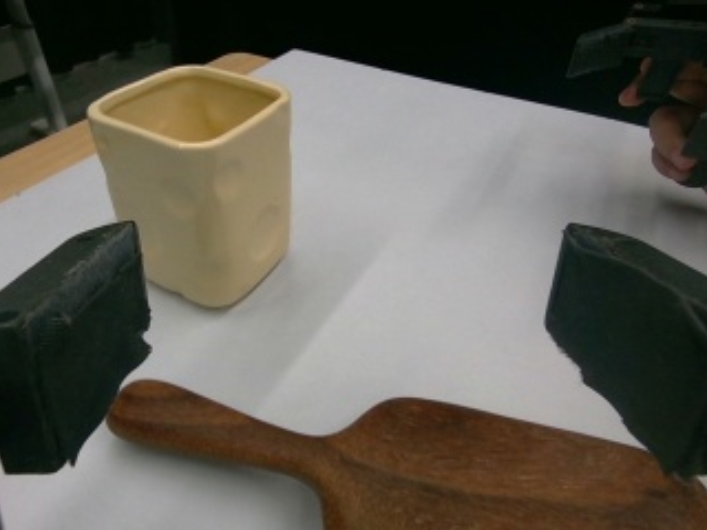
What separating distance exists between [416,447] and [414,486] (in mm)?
16

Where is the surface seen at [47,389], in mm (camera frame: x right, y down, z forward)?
(-44, 18, 64)

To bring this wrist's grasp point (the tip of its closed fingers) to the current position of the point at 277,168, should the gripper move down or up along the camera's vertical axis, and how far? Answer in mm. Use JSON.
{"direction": "up", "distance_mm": 58}

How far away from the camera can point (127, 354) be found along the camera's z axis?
0.085 metres

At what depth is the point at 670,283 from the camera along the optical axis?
0.076m

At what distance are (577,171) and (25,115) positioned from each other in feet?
6.826

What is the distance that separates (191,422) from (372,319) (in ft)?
0.401

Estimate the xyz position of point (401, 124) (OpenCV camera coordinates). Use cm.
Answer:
(4.5, -13.6, 46.7)

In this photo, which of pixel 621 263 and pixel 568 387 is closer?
pixel 621 263

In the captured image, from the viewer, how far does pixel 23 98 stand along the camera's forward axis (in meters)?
1.847

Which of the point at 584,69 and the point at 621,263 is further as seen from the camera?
the point at 584,69

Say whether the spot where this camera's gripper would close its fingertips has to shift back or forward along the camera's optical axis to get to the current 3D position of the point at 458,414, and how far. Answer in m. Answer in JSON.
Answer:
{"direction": "forward", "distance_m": 0.083}

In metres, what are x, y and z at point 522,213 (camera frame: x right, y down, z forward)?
(0.127, -0.039, 0.374)

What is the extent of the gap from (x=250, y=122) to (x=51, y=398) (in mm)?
176

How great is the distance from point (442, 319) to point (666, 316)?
214 mm

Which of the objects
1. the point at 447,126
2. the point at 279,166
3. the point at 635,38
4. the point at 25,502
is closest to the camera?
the point at 25,502

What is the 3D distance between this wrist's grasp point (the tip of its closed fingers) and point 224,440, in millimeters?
114

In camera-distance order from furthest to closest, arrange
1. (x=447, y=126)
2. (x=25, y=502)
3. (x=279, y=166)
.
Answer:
(x=447, y=126), (x=279, y=166), (x=25, y=502)

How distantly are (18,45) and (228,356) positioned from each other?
169.1cm

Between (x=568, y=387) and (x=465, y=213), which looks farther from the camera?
(x=465, y=213)

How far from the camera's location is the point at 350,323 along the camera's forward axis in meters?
0.277

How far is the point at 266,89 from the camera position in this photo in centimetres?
25.1

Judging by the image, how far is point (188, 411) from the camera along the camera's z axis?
0.652 feet

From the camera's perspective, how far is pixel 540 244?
348mm

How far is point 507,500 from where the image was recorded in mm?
164

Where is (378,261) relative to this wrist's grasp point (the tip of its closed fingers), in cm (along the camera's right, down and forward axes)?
(1.5, -0.9, 20.7)

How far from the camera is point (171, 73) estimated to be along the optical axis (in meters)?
0.256
